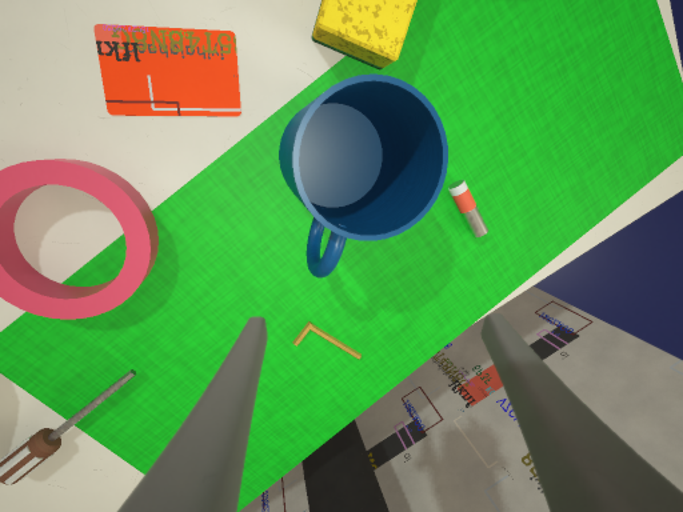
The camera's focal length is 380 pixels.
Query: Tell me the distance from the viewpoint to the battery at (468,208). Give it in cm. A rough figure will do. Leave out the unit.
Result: 32
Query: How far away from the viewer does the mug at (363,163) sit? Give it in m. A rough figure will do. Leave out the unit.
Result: 0.30
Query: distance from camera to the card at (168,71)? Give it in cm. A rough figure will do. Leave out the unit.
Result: 26
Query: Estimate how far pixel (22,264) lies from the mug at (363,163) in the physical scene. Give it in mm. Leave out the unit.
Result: 249
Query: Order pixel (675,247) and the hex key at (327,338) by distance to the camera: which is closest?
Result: hex key at (327,338)
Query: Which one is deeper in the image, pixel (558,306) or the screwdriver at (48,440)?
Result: pixel (558,306)
